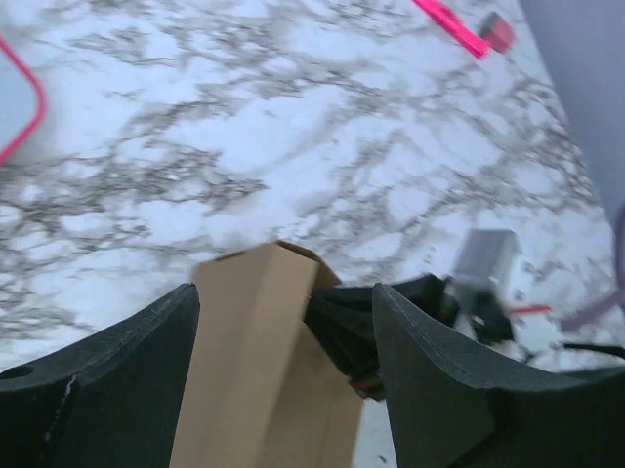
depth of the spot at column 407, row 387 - 10.1cm
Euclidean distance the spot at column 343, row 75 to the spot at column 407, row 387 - 46.4cm
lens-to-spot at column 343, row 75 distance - 50.6cm
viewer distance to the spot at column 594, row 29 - 67.2cm
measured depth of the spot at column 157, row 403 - 10.5cm
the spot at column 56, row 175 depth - 34.0cm
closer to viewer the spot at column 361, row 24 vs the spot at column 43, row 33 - The spot at column 43, row 33
